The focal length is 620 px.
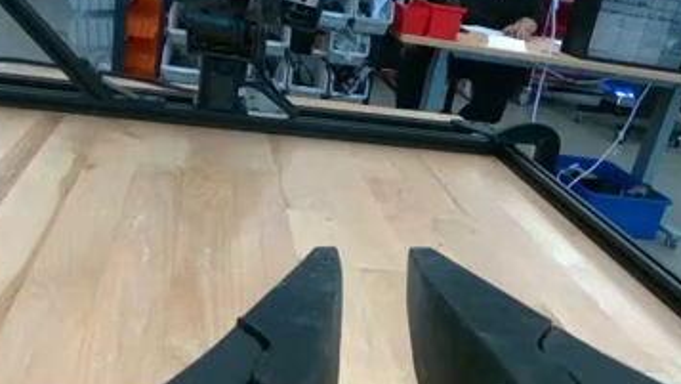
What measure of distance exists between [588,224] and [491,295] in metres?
0.592

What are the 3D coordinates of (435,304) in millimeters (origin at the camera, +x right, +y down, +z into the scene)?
(13, 16, 89)

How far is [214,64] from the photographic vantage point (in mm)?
706

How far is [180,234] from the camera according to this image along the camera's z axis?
48.4cm

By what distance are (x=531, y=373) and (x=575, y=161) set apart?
10.190ft

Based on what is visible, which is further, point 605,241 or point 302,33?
point 302,33

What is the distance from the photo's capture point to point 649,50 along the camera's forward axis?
2479 mm

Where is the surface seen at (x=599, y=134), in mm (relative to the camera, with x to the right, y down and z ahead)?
(1615, -360, 3939)

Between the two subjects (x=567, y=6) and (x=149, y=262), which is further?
(x=567, y=6)

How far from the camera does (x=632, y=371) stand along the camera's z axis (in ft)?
0.219

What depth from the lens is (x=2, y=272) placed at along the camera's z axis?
1.300 feet

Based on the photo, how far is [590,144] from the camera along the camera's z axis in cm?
371.1

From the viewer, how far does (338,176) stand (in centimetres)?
65.8

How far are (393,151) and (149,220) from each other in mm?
363

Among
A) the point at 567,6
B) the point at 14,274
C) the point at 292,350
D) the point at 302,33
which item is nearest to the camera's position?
the point at 292,350

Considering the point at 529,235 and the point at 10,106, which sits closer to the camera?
the point at 529,235

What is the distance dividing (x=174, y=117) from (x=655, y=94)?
2745mm

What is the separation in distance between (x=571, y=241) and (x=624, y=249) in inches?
1.88

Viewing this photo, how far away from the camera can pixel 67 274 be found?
408mm

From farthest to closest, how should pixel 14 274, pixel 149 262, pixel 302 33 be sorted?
pixel 302 33
pixel 149 262
pixel 14 274

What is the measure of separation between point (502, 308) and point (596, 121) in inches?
177.78

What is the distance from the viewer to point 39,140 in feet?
1.993

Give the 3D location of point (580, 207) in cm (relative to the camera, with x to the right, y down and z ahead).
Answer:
(24.7, 1.5, 65.3)
